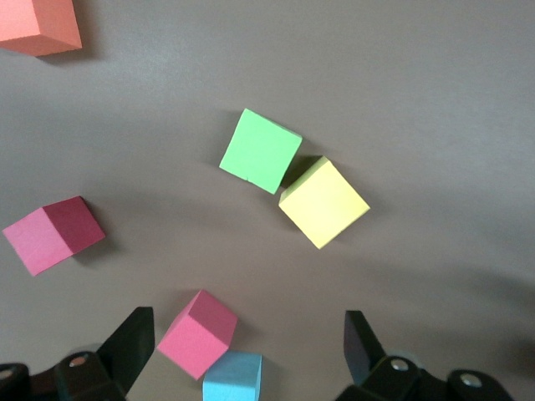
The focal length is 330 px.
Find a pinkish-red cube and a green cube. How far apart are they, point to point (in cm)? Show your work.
Pinkish-red cube: at (60, 229), depth ~ 34.4 cm
Green cube: at (262, 148), depth ~ 29.9 cm
Offset in the image plane ~ 23.1 cm
Depth offset = 34.4 - 29.9 = 4.5 cm
Distance = sqrt(offset in the image plane**2 + depth offset**2) = sqrt(23.1**2 + 4.5**2) = 23.5 cm
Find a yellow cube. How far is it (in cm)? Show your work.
Pixel: (320, 202)
Edge pixels: (297, 225), (346, 182)
Apparent span = sqrt((346 - 297)**2 + (225 - 182)**2) = 65 px
Physical span ~ 6.2 cm
Distance = focal length * physical span / apparent span = 330 * 6.2 / 65 = 31.5 cm
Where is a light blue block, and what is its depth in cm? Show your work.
Pixel: (232, 379)
Edge pixels: (205, 375), (260, 375)
Apparent span = 260 - 205 = 55 px
Physical span ~ 6.5 cm
Distance = focal length * physical span / apparent span = 330 * 6.5 / 55 = 39.0 cm
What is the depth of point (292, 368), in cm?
41.9
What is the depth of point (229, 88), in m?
0.347
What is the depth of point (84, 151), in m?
0.379
